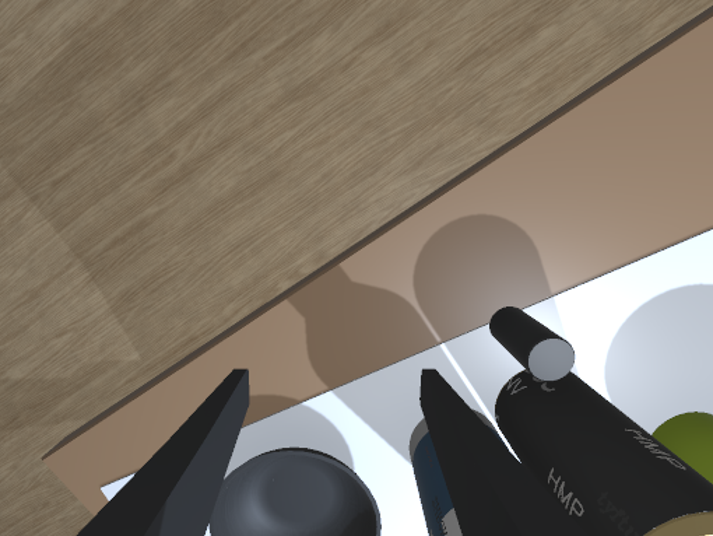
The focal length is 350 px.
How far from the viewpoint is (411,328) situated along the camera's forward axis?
0.814 ft

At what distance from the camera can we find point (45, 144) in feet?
3.06

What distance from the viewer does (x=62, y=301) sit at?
3.380ft

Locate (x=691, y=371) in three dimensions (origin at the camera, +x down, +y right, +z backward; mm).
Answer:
(72, 232, -259)

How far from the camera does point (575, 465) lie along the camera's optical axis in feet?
0.59

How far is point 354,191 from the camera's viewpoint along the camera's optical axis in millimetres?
988

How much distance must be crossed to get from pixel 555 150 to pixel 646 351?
0.15 meters

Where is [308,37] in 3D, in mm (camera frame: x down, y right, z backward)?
(-607, -131, -899)

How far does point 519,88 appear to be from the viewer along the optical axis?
944mm

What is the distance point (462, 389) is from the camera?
257 millimetres

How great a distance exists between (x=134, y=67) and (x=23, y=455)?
129.7 centimetres

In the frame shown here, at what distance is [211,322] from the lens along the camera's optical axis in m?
1.06

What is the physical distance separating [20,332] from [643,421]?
1.48 meters

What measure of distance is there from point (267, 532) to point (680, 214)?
36.4 centimetres

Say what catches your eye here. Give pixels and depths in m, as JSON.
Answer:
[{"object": "can", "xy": [636, 494], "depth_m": 0.153}, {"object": "cylinder", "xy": [533, 343], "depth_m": 0.196}, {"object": "bowl", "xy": [295, 522], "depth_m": 0.273}]
